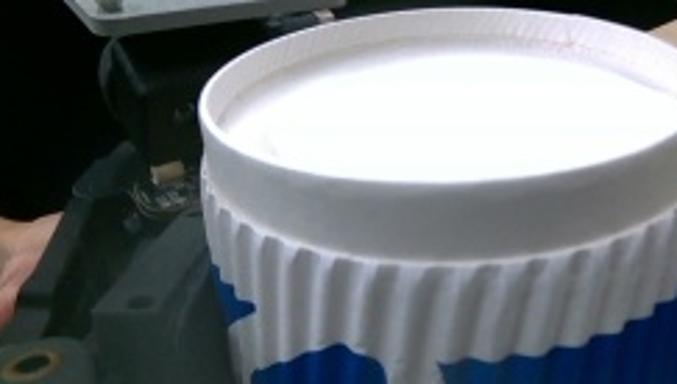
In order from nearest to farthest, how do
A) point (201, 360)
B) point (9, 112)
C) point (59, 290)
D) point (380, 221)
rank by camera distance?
1. point (380, 221)
2. point (201, 360)
3. point (59, 290)
4. point (9, 112)

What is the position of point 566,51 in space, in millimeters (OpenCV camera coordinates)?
(33, -20, 84)

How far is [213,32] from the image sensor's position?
0.160 m

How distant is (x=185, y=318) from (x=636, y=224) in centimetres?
5.0

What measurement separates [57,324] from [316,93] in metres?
0.082

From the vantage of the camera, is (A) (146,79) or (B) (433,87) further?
(A) (146,79)

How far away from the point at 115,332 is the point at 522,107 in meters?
0.053

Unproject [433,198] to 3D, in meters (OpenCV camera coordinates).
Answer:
(0.009, 0.001, 0.053)

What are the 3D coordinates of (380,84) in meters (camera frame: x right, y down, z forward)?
(0.006, -0.014, 0.079)

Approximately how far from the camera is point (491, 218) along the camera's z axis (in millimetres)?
54

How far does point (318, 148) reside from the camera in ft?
0.212

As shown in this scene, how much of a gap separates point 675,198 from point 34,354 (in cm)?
7.0

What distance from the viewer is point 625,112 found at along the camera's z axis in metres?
0.066

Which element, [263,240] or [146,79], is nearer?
[263,240]

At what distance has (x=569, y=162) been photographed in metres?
0.055

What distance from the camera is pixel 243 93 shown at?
0.260 feet

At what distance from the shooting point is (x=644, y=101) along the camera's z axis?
0.069m

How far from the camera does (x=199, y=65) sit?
0.157 metres

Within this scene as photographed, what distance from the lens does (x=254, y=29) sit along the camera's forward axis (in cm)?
16.3

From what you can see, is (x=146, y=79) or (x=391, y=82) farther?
(x=146, y=79)

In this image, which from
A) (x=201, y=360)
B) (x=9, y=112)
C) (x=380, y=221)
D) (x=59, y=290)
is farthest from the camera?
(x=9, y=112)

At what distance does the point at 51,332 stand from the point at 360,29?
0.084 metres

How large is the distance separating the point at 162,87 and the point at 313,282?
10.8 cm
